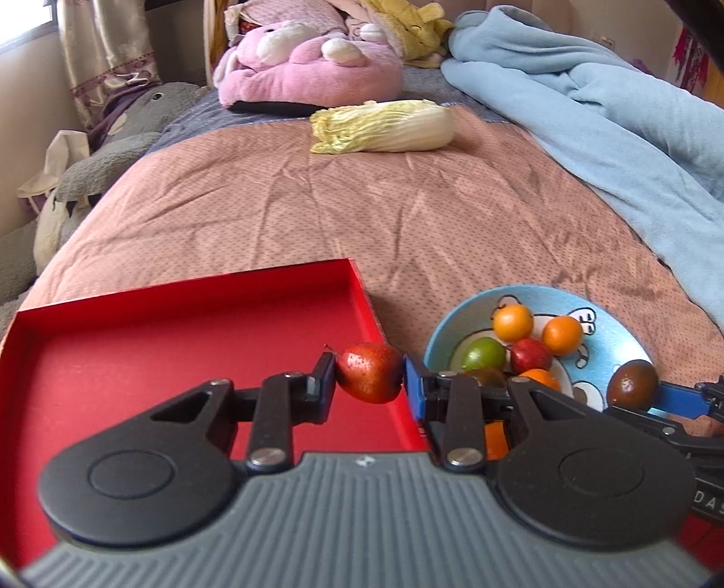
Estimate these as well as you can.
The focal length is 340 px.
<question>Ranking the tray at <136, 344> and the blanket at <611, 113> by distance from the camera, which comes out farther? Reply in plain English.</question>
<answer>It would be the blanket.</answer>
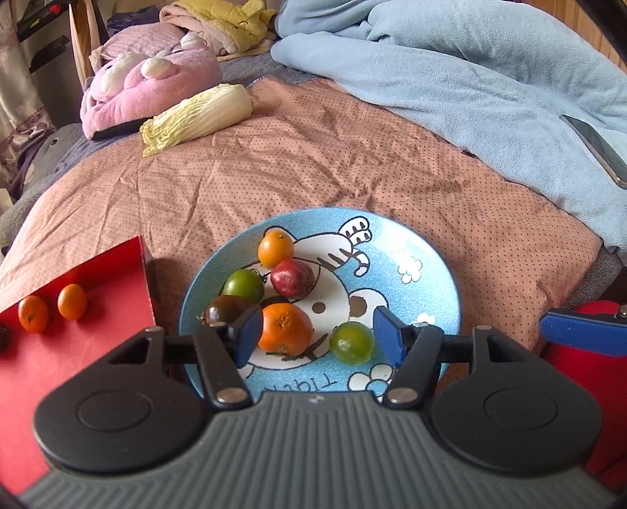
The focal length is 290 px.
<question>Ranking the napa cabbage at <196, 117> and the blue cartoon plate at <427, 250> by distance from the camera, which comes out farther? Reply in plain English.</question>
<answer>It would be the napa cabbage.</answer>
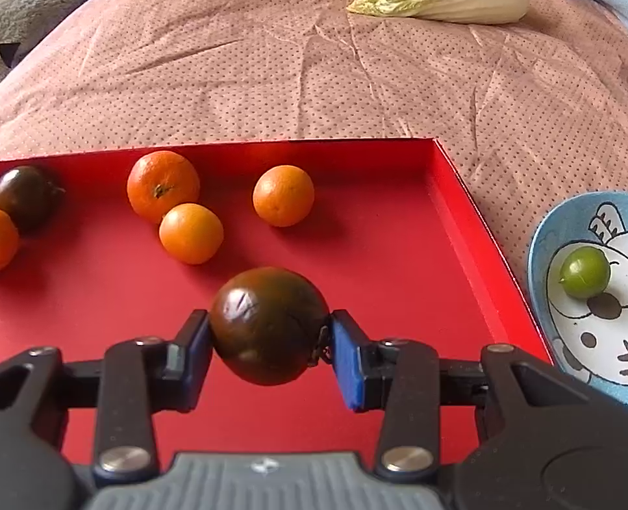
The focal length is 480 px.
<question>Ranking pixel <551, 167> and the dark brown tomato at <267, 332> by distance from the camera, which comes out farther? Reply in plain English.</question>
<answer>It would be pixel <551, 167>.</answer>
